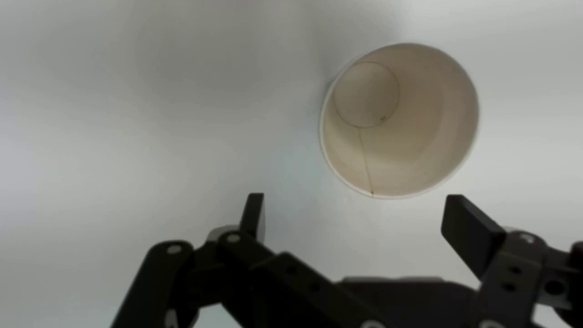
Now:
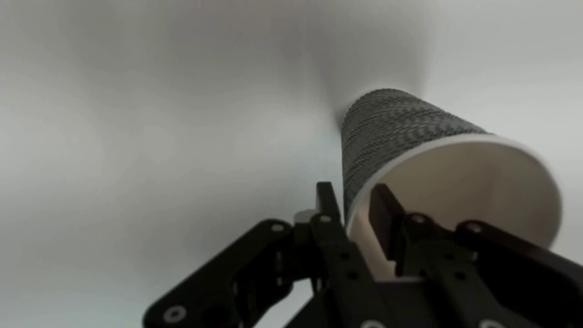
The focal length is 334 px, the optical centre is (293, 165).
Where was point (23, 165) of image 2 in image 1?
[68, 119]
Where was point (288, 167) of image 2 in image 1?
[286, 128]
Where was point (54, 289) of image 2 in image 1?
[75, 241]
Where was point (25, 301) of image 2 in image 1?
[48, 253]
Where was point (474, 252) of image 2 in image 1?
on the gripper
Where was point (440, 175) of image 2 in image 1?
[408, 122]
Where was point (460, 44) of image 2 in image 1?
[426, 24]
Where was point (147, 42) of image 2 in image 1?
[180, 16]
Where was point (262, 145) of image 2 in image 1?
[265, 107]
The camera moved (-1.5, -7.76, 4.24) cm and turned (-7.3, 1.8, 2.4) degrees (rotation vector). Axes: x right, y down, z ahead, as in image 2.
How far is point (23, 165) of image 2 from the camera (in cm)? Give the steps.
In image 1: (68, 119)
Lens distortion: small
Corrected for the turn = (68, 119) rotated by (7.3, -1.8, -2.4) degrees = (44, 83)
Parallax in y = 83 − 165 = -82 px
Pixels from centre = 83 − 165 = -82 px
Depth = (focal length × move down − pixels from centre × move ahead) ÷ parallax = (334 × (-7.76) − (-82) × 4.24) ÷ (-82) = (-2591.84 − (-347.68)) ÷ (-82) = -2244.16 ÷ (-82) = 27.4 cm
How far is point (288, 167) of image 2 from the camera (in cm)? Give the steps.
In image 1: (286, 128)
Lens distortion: small
Corrected for the turn = (286, 128) rotated by (7.3, -1.8, -2.4) degrees = (273, 85)
Parallax in y = 85 − 167 = -82 px
Pixels from centre = 85 − 165 = -80 px
Depth = (focal length × move down − pixels from centre × move ahead) ÷ parallax = (334 × (-7.76) − (-80) × 4.24) ÷ (-82) = (-2591.84 − (-339.2)) ÷ (-82) = -2252.64 ÷ (-82) = 27.5 cm
